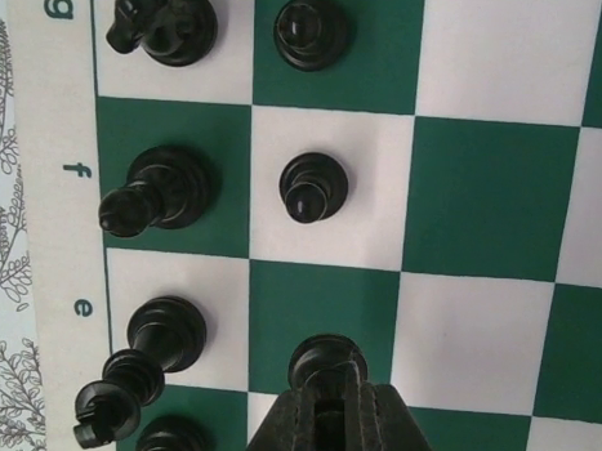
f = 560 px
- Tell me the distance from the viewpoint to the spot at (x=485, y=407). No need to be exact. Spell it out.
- One hundred forty millimetres
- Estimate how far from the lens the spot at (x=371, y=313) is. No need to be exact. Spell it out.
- One hundred thirty-seven millimetres
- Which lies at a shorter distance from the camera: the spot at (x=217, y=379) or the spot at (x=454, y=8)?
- The spot at (x=454, y=8)
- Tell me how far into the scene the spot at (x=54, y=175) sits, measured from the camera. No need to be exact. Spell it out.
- One hundred thirty-eight millimetres
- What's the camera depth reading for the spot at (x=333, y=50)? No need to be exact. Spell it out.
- One hundred eighteen millimetres
